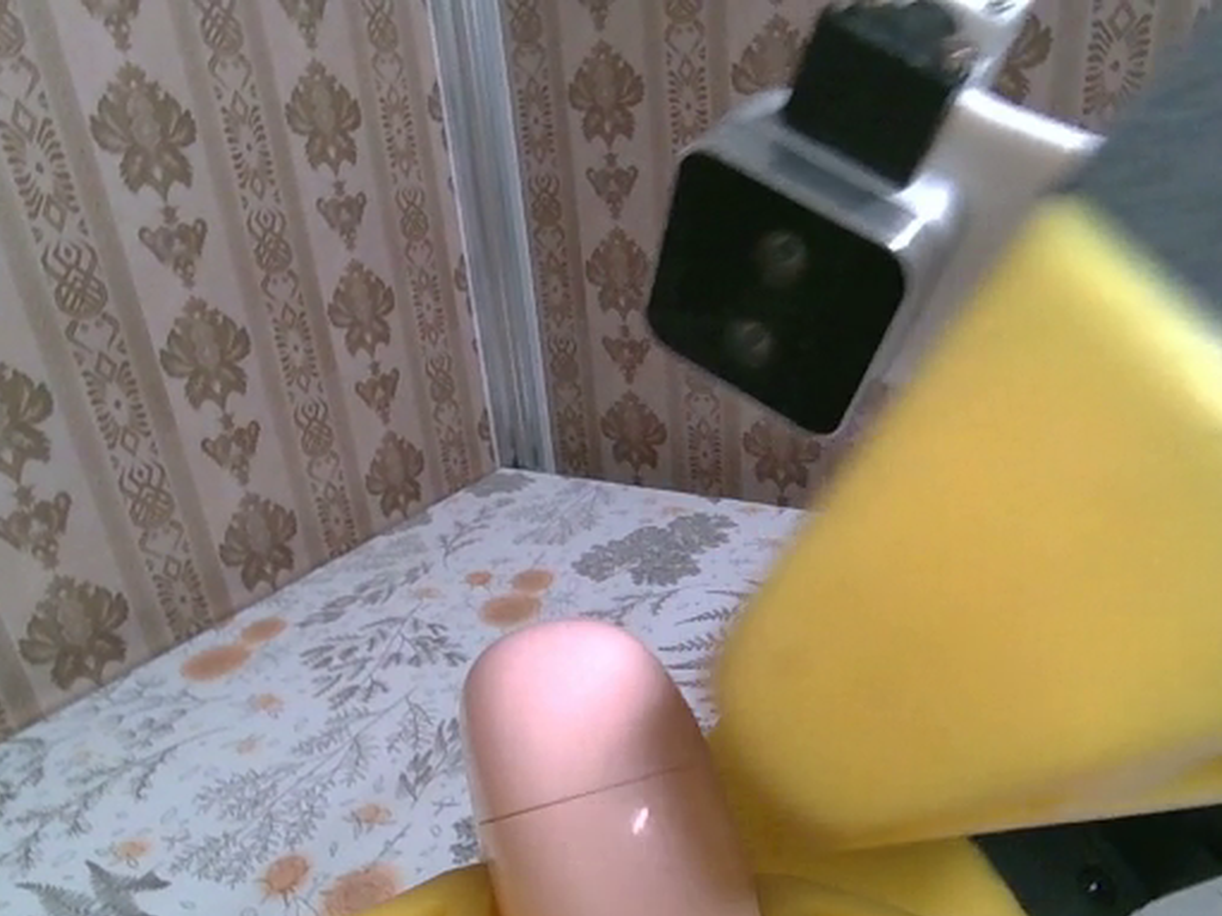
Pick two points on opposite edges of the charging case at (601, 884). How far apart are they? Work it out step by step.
Physical size ≈ 2.0 cm
Opposite edges: (500, 913), (742, 846)
Size in the image = √((742 − 500)² + (913 − 846)²) = 251 px
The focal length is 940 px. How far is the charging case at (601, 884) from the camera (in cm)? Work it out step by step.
Depth = focal length × physical size ÷ size in the image = 940 × 2.0 ÷ 251 = 7.5 cm
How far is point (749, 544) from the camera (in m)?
0.65
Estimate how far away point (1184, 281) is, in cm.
5.1
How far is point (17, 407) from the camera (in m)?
0.52
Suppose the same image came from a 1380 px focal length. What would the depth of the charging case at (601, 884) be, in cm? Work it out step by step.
Depth = focal length × physical size ÷ size in the image = 1380 × 2.0 ÷ 251 = 11.0 cm
